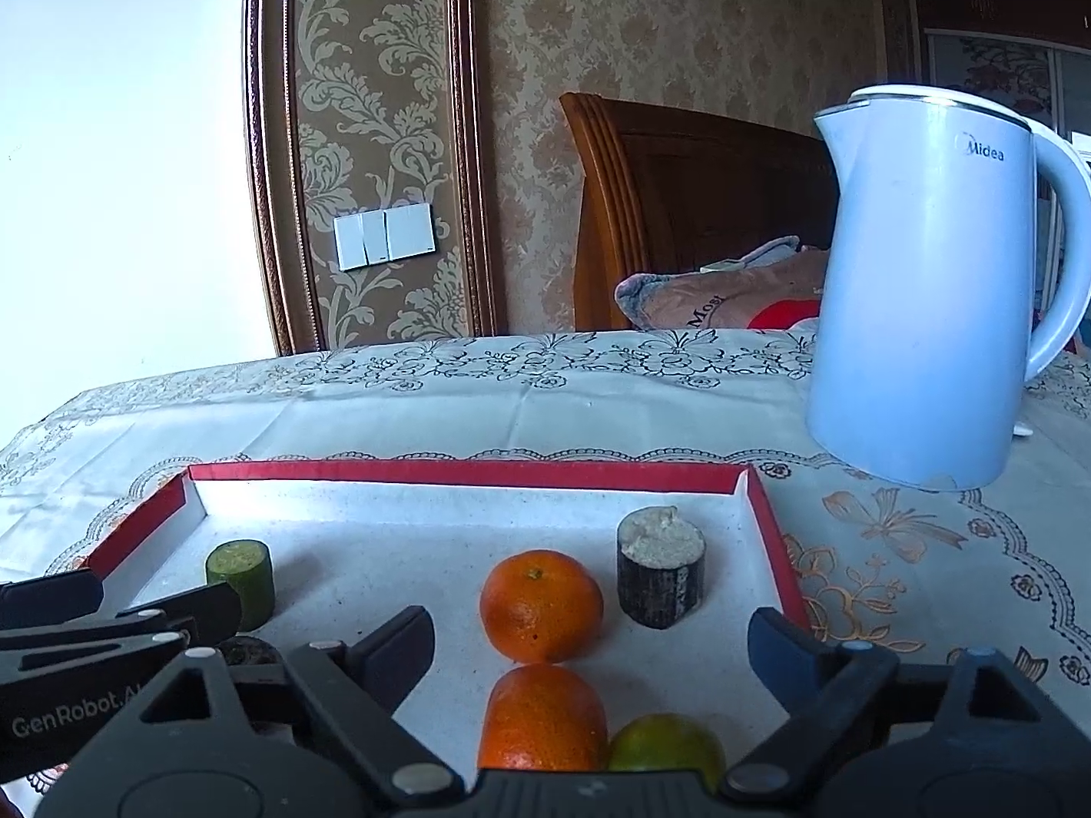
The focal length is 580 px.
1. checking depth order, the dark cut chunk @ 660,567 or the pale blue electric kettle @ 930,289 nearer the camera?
The dark cut chunk
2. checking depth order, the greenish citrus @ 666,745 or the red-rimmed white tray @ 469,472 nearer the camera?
The greenish citrus
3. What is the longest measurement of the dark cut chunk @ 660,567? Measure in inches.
About 1.9 in
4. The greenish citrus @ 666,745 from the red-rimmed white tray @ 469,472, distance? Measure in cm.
About 16.9 cm
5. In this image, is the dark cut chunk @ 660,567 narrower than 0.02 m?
No
